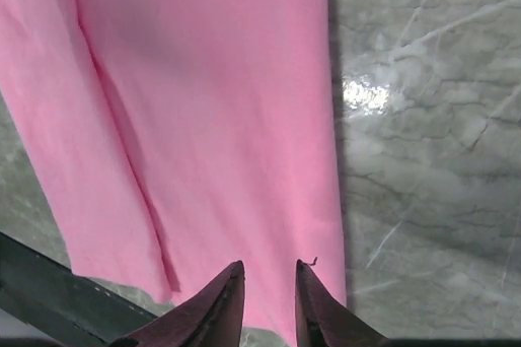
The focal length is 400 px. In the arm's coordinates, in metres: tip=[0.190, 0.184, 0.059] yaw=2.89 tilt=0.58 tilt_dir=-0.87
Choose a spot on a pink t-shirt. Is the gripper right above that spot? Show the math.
Pink t-shirt: at (169, 101)
Where the gripper would land: (315, 220)
Gap right in the image ~ -0.081 m
Gap up in the image ~ 0.042 m
Image right, in the arm's axes = (cos(yaw), sin(yaw)) = (cos(2.89), sin(2.89)) = (-0.969, 0.249)
Image up, in the arm's axes = (-sin(yaw), cos(yaw)) = (-0.249, -0.969)
Move = gap right * image right + gap up * image up = -0.081 * (-0.969, 0.249) + 0.042 * (-0.249, -0.969) = (0.068, -0.061) m
New position = tip + move = (0.190, 0.184) + (0.068, -0.061) = (0.258, 0.123) m
Distance to move = sqrt(0.068**2 + (-0.061)**2) = 0.091 m
Lined up (within 0.02 m)? 0.091 >= 0.02, so no
